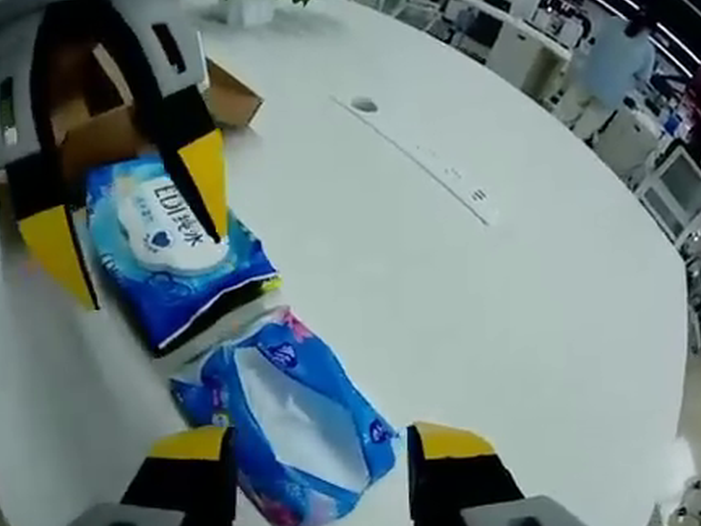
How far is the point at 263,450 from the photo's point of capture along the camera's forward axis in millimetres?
152

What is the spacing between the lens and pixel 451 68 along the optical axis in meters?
0.697

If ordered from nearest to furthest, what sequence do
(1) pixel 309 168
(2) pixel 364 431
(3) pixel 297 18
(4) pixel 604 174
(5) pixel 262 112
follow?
(2) pixel 364 431
(1) pixel 309 168
(5) pixel 262 112
(4) pixel 604 174
(3) pixel 297 18

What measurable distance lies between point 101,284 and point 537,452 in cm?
41.2

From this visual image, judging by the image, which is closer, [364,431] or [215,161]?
[215,161]

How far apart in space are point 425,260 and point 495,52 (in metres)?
3.057

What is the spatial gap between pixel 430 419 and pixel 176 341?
0.204m

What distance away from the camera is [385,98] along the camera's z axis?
508 millimetres

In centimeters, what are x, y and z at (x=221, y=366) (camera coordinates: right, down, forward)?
(-7.3, 5.9, 18.0)

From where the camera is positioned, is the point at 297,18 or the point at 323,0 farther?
the point at 323,0

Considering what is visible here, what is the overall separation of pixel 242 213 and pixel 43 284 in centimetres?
20.8

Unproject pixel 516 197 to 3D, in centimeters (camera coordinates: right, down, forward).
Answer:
(23.6, -9.4, 43.9)

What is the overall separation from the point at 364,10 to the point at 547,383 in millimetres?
1138

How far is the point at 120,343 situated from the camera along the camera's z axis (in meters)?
0.214

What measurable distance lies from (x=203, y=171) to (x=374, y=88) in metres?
0.480

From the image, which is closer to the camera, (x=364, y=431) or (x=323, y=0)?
(x=364, y=431)

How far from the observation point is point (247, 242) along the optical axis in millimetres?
242

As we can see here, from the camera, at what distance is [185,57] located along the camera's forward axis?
111 millimetres

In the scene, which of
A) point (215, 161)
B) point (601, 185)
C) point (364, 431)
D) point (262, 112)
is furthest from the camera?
point (601, 185)

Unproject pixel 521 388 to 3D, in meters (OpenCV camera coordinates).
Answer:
(0.161, 0.114, 0.274)

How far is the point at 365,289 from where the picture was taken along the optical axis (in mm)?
293

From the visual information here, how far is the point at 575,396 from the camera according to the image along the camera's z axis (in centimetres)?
28.2

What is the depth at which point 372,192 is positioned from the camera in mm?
366
